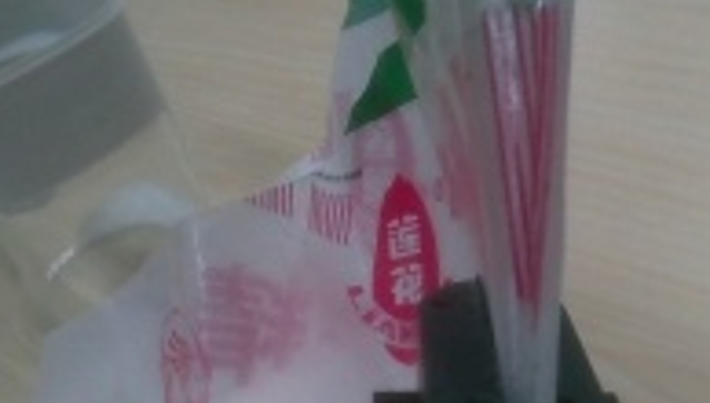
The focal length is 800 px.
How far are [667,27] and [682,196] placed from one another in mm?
135

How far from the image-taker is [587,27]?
0.401 metres

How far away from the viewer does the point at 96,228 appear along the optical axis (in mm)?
263

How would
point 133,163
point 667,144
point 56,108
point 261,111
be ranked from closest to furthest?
point 56,108
point 133,163
point 667,144
point 261,111

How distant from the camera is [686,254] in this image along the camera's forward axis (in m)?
0.255

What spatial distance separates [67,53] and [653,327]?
0.619 ft

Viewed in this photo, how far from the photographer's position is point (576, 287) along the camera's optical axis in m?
0.255

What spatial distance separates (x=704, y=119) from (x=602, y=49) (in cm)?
7.9

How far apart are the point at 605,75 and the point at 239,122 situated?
17.7 centimetres

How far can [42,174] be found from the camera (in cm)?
24.4

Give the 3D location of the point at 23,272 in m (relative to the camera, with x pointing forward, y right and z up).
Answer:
(0.267, -0.108, -0.024)

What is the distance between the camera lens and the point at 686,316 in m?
0.234

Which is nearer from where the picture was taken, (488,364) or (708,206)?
(488,364)

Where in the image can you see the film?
(521,126)

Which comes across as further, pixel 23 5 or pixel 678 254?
pixel 23 5

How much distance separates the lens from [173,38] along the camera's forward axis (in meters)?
0.513

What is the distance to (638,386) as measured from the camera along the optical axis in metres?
0.217

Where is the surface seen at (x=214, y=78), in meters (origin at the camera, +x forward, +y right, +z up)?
(0.452, -0.076, 0.066)
